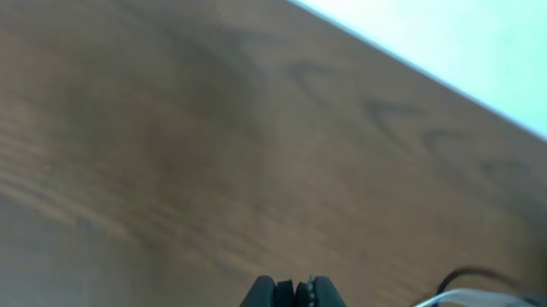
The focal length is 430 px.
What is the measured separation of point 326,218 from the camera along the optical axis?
1.527 ft

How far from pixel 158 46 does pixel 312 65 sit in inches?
7.21

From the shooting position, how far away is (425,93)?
588 millimetres

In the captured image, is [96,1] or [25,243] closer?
[25,243]

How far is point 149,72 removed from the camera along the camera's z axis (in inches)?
17.36

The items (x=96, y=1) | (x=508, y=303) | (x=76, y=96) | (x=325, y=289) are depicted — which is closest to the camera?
(x=325, y=289)

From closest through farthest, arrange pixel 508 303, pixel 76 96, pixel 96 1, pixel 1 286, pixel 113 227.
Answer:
pixel 1 286
pixel 113 227
pixel 76 96
pixel 96 1
pixel 508 303

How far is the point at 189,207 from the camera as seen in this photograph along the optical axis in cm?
41.2

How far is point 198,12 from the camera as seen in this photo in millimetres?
487

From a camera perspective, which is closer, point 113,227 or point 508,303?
point 113,227

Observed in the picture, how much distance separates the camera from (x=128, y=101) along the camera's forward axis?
42.3 cm

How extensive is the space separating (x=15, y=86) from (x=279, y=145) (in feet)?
0.843

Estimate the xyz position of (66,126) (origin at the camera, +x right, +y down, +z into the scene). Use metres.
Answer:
(-0.188, -0.025, 0.393)

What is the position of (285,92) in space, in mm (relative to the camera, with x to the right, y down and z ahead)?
(15, -72, 498)

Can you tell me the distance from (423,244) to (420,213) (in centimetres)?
3.8

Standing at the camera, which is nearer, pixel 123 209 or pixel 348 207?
pixel 123 209

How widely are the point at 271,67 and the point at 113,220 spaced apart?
0.244 metres

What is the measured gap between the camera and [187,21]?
478 mm

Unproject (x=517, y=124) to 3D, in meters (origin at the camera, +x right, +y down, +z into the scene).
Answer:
(0.384, -0.045, 0.647)

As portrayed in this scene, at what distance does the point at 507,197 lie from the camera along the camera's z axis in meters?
0.586

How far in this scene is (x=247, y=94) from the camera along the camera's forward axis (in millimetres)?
477

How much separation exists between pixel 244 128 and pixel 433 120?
27.9 centimetres

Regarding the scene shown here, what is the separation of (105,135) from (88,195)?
0.193ft
